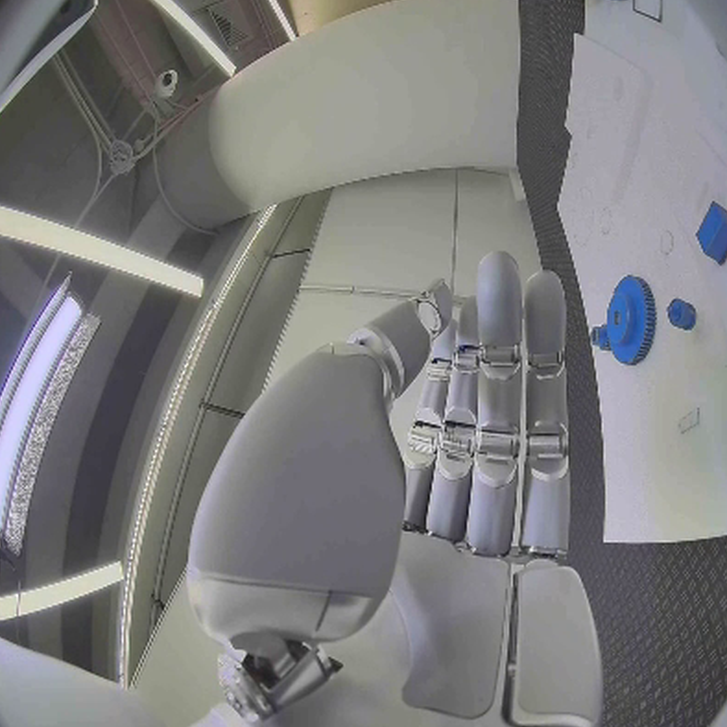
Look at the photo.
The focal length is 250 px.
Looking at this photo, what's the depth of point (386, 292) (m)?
1.4m
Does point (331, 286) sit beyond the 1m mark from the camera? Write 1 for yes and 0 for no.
1
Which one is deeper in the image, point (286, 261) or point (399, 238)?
point (286, 261)
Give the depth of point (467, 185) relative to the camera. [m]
1.6m
